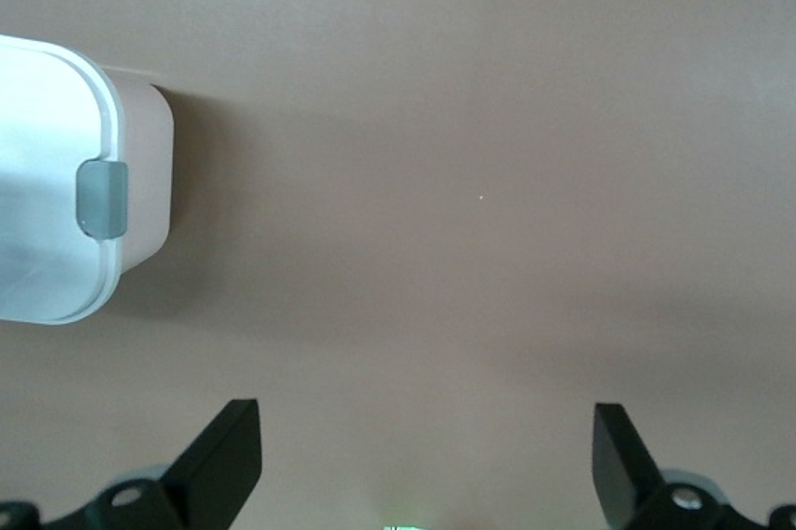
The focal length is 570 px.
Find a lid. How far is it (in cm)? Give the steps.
Pixel: (62, 169)
Opposite edges: (62, 49), (62, 322)
Size in pixels = 322 - 49 = 273 px
Physical size ≈ 22.9 cm
Distance from the camera = focal length * physical size / size in pixels = 570 * 22.9 / 273 = 47.8 cm
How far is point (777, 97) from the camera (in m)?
0.590
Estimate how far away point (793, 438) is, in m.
0.655
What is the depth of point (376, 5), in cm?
58.0
